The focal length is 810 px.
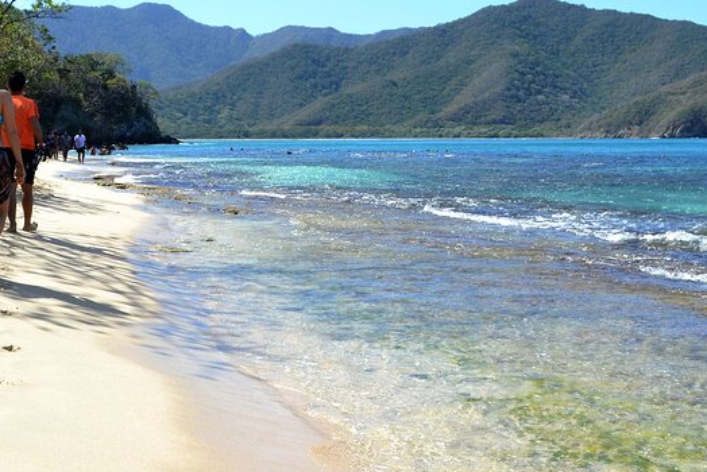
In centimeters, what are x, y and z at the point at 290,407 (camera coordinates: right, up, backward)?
(-42, -115, -543)

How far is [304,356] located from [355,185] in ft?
102

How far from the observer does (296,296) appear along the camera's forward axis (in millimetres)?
9399

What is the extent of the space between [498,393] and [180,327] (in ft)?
10.4

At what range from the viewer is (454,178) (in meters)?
43.3

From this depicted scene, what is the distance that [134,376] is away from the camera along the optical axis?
5274mm

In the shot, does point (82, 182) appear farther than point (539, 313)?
Yes

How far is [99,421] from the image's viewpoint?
4226 mm

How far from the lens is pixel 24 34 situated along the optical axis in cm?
4616

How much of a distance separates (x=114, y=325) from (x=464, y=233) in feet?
37.1

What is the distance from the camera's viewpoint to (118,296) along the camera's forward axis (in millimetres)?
8431

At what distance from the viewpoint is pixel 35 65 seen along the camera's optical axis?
147 ft

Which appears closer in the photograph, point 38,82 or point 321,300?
point 321,300

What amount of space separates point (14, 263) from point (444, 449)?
6.06 meters

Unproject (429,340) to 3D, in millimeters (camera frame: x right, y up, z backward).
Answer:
(685, -941, -7324)

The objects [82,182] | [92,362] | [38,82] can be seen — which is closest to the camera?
[92,362]

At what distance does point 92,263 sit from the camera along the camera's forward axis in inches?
408

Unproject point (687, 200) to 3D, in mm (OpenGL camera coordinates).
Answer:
(12272, 1317, -30104)

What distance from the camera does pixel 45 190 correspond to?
2086 cm

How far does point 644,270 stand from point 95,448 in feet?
34.4

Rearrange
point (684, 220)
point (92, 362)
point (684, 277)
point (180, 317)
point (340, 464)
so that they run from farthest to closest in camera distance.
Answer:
point (684, 220), point (684, 277), point (180, 317), point (92, 362), point (340, 464)

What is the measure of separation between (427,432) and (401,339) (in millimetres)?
2392

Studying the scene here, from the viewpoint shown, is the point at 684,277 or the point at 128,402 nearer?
the point at 128,402
